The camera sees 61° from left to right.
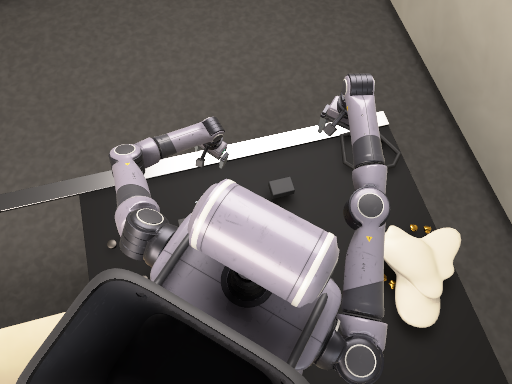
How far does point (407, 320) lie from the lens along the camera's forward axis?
1.631m

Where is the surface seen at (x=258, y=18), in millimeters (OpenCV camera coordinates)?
(19, -1309, 3254)

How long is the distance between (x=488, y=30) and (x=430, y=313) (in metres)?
1.638

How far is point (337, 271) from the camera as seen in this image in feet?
5.775

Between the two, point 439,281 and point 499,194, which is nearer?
point 439,281

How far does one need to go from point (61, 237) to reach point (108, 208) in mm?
852

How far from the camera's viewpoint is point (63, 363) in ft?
2.169

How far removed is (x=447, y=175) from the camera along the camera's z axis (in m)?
2.756

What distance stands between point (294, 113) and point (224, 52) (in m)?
0.708

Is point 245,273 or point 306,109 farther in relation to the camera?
point 306,109

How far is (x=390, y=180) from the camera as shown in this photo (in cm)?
194.0

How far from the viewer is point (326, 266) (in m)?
0.653

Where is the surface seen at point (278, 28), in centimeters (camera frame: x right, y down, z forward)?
(16.8, -122.0, 322.0)

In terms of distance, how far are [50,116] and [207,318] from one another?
103.86 inches

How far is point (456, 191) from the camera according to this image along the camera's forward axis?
271.1cm

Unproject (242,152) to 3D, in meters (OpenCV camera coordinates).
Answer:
(-0.061, -0.179, 1.956)

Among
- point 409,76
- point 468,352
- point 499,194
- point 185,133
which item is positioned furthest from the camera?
point 409,76

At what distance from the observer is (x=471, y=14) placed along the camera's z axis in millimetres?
2450

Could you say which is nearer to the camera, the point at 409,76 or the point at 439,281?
the point at 439,281

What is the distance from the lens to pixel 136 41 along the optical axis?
10.243ft

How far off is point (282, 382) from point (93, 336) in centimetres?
31.9

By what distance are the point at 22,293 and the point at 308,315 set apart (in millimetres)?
2119

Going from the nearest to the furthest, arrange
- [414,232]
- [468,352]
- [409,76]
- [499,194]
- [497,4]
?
[468,352], [414,232], [497,4], [499,194], [409,76]
